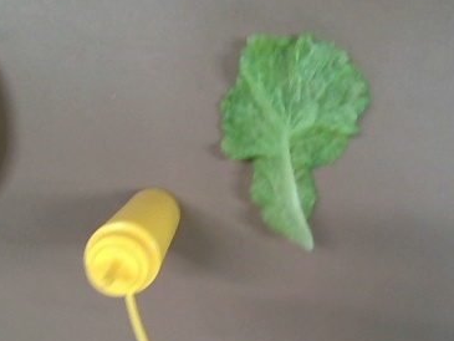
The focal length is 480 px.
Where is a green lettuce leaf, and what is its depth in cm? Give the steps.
Location: (294, 105)
Endpoints: (256, 203), (320, 41)
Span in the image = √((320 - 256)² + (203 - 41)²) = 174 px
True span ≈ 13.9 cm
Distance from the camera = focal length · true span / span in the image = 480 · 13.9 / 174 = 38.3 cm
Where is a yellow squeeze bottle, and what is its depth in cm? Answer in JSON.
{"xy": [125, 252], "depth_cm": 28.9}
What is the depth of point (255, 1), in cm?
38.3
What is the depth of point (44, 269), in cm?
45.4
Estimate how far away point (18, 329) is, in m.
0.47
